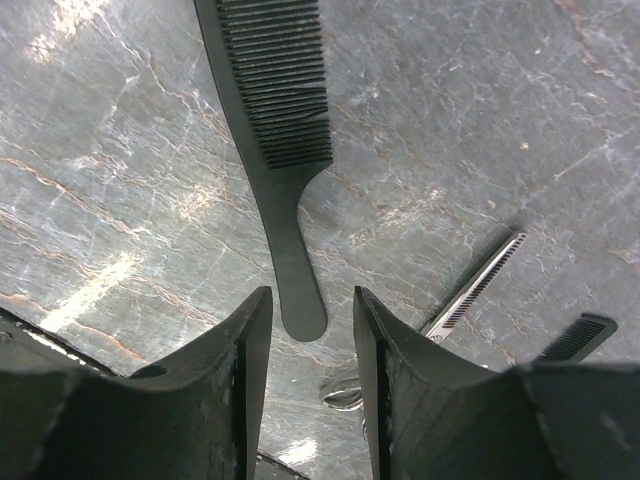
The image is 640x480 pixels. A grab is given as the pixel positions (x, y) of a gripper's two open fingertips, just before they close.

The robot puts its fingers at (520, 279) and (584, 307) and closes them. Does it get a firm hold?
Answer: No

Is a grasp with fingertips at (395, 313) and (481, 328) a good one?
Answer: Yes

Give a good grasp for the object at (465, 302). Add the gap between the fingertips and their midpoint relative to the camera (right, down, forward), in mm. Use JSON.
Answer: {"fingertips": [[443, 272], [499, 291]], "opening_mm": 34, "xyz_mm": [73, 20, 186]}

